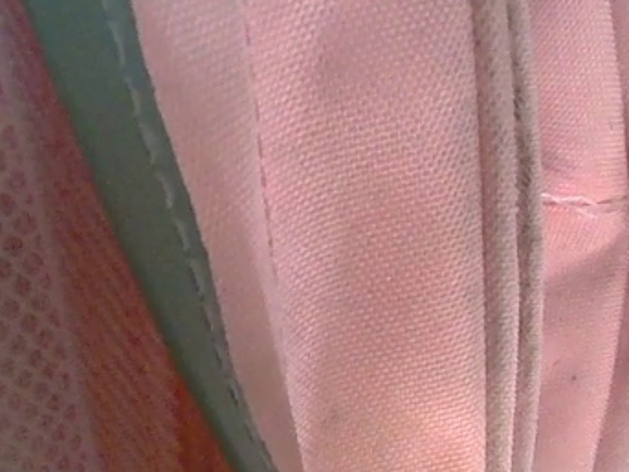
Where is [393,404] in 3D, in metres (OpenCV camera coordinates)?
(0.013, 0.027, 0.114)

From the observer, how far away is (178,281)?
7.0cm

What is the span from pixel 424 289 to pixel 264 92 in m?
0.04

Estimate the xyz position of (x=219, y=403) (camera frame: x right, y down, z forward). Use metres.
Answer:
(-0.010, 0.017, 0.071)

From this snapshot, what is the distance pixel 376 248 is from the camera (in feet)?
0.36

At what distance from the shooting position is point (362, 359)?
0.369 feet

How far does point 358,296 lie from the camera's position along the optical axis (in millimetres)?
111

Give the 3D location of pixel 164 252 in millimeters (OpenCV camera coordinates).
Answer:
(-15, 2, 69)

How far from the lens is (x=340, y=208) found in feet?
0.36

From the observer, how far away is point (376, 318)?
4.41 inches

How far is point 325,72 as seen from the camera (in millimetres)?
107

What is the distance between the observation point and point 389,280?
112 mm

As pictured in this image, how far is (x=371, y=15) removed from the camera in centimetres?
10.7
